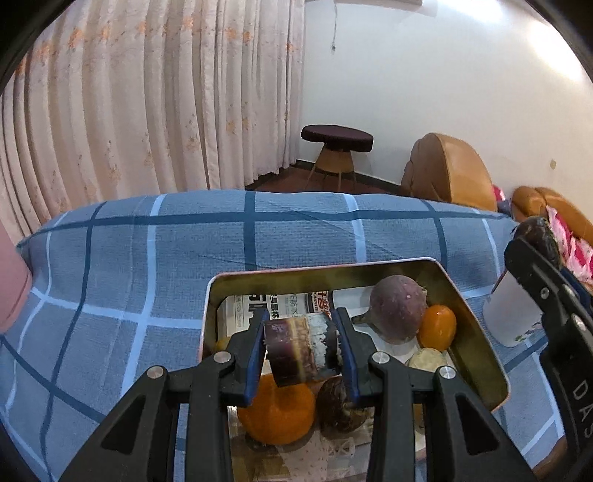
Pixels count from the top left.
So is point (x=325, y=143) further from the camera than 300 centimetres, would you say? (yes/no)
no
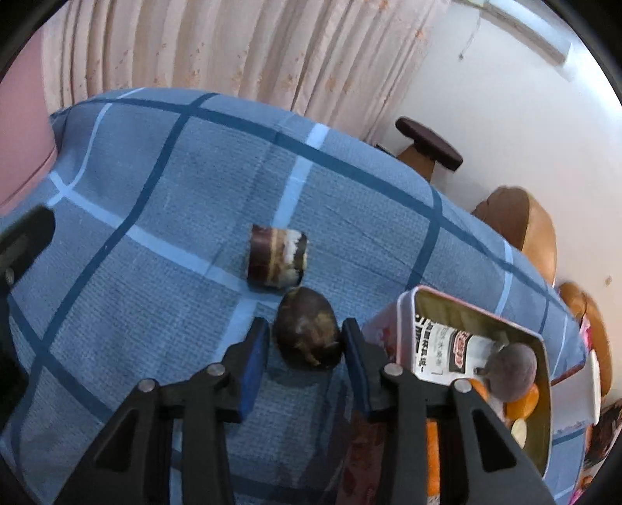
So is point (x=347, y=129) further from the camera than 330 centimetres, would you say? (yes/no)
no
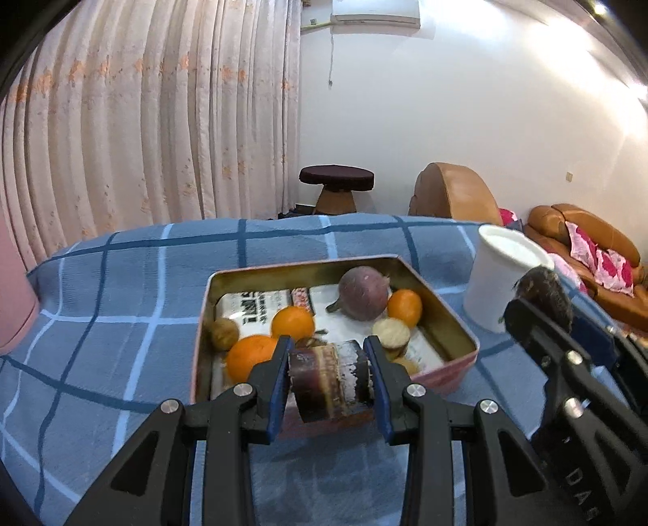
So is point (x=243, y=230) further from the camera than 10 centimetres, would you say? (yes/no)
yes
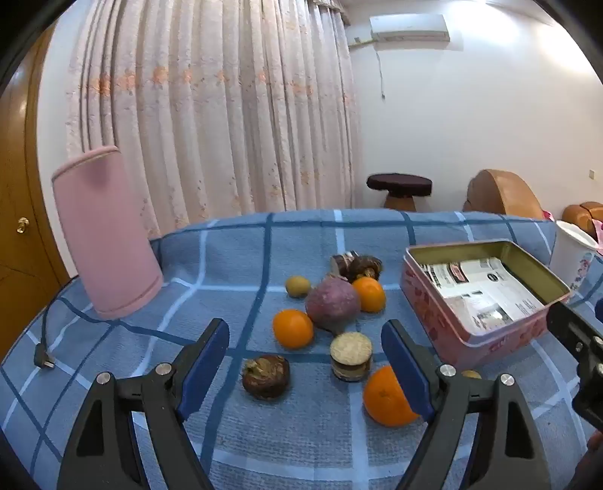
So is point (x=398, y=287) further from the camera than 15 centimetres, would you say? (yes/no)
yes
